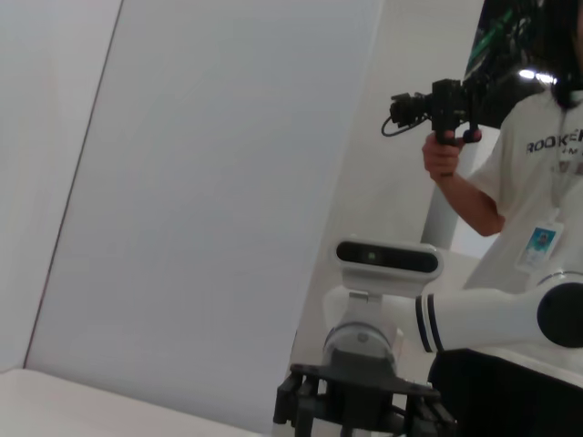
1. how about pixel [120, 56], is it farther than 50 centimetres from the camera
Yes
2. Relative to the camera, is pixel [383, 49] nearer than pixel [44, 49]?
No
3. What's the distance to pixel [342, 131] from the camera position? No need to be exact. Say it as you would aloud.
Ninety centimetres
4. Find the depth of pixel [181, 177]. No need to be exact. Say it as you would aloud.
Ninety centimetres
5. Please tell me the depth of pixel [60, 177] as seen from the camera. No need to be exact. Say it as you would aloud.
Eighty-five centimetres
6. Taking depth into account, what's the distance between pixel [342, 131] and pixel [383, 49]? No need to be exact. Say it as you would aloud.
One hundred twelve centimetres
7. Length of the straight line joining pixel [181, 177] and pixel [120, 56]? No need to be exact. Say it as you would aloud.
Twenty-one centimetres
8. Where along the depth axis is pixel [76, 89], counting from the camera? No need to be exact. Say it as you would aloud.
Eighty-two centimetres
